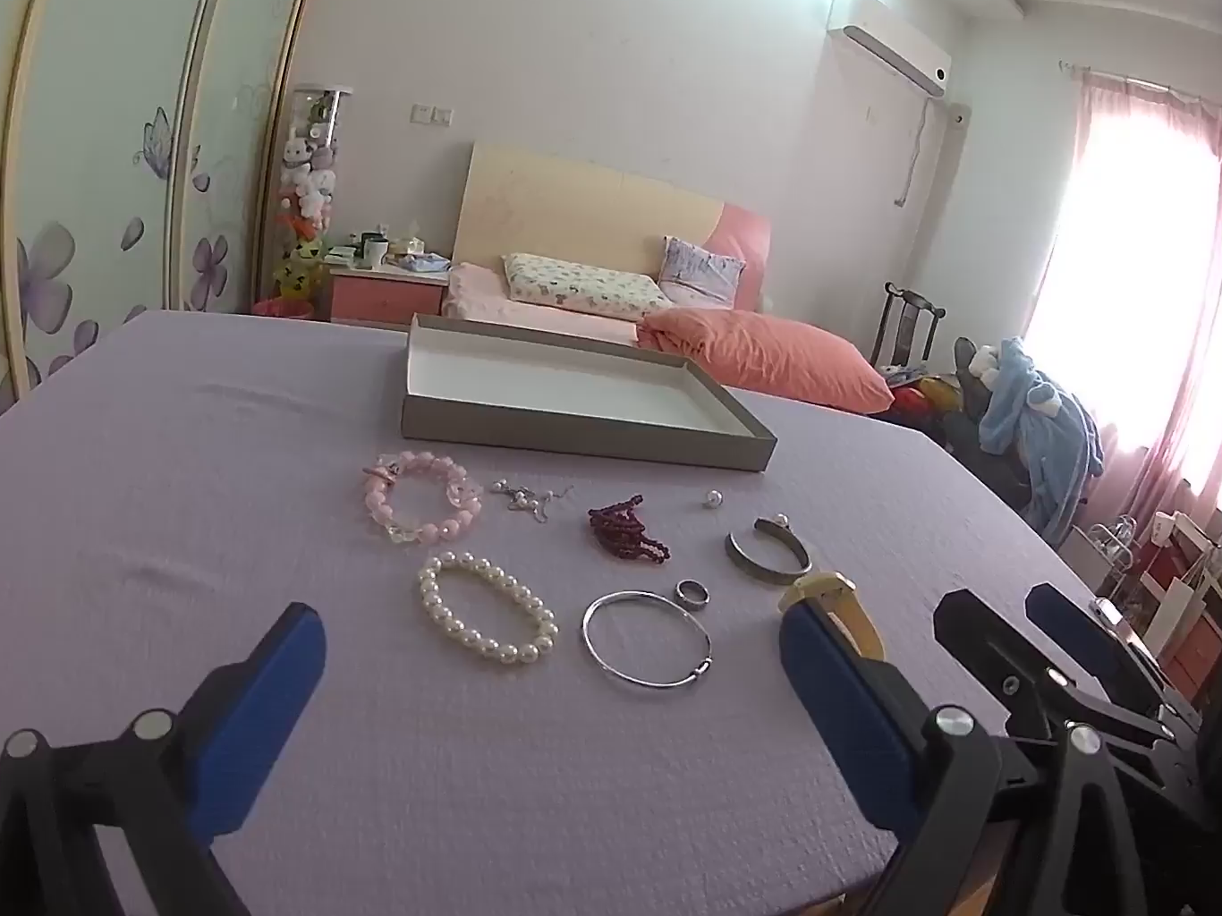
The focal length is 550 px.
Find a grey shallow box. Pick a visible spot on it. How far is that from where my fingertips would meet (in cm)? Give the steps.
Where the fingertips would meet: pixel (554, 599), depth ~ 13.1 cm
Grey shallow box: pixel (479, 383), depth ~ 51.4 cm
Ahead = object depth - fingertip depth = 51.4 - 13.1 = 38.3 cm
Right of the fingertips ~ -7.1 cm
Down from the fingertips ~ -10.4 cm
Straight-line distance = sqrt(ahead**2 + right**2 + down**2) = sqrt(38.3**2 + (-7.1)**2 + (-10.4)**2) = 40.3 cm
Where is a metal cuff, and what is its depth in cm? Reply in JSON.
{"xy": [768, 528], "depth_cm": 39.8}
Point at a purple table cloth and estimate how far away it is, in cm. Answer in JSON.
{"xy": [450, 814], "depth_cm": 17.0}
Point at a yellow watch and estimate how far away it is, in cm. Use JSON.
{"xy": [833, 592], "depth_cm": 29.6}
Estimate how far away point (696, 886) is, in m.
0.157
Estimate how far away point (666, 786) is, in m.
0.199
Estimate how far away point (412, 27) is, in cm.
173.9
